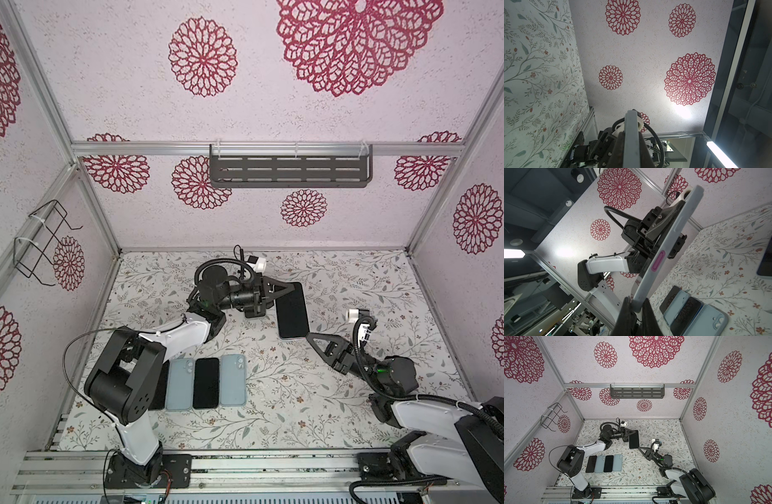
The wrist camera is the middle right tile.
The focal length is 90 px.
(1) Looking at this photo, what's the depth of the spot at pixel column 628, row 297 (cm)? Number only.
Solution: 9.1
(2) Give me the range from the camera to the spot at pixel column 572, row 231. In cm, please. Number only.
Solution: 77.9
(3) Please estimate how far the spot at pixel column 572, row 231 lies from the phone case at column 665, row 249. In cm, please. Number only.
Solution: 90.0
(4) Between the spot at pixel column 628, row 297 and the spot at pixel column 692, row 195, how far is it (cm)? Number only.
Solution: 12.0
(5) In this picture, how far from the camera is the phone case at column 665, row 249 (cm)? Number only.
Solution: 9.4
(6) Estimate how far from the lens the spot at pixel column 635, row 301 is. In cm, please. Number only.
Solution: 8.4
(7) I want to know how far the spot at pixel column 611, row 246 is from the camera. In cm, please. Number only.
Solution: 77.8
